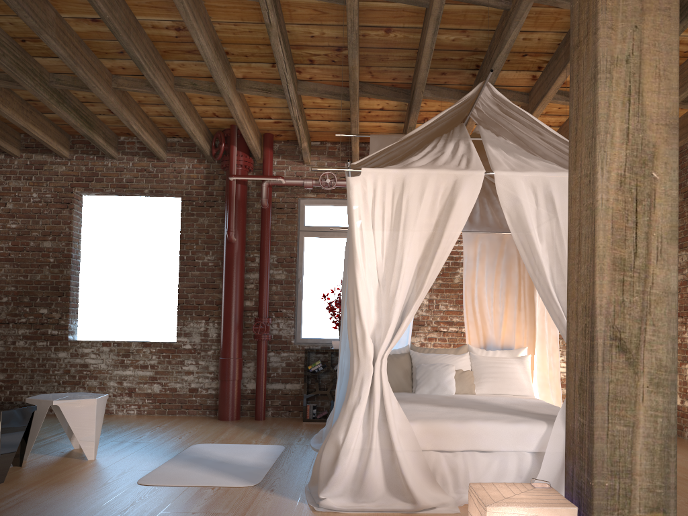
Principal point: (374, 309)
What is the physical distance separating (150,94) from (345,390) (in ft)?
11.9

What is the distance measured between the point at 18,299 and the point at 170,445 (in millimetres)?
3320

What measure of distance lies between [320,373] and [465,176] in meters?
3.72

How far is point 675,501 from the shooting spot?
1997 millimetres

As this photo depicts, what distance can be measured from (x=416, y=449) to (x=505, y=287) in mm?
2764

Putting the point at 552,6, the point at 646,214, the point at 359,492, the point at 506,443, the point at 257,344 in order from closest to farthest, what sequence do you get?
the point at 646,214 < the point at 359,492 < the point at 506,443 < the point at 552,6 < the point at 257,344

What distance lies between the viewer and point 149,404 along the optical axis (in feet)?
23.4

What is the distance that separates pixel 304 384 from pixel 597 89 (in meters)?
5.33

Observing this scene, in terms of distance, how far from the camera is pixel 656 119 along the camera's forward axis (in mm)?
2042

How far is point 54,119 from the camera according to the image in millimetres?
6739

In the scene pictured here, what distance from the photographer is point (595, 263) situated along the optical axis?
2.03m

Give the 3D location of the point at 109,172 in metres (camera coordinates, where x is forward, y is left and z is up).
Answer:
(7.21, 3.22, 1.67)

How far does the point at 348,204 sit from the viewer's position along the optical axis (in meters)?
3.71

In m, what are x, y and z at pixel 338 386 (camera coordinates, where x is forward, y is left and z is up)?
(5.21, 0.31, -0.68)

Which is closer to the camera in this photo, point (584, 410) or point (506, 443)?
point (584, 410)

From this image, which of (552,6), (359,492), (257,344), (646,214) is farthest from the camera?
(257,344)

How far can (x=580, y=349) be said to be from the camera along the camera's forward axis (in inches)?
84.2

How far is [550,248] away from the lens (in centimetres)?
377

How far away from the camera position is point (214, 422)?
6.71m

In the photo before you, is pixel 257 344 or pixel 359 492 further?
pixel 257 344

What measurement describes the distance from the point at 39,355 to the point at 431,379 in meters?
4.84

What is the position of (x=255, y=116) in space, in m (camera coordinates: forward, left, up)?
(6.54, 1.31, 2.13)

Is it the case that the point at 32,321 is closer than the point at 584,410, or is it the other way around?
the point at 584,410
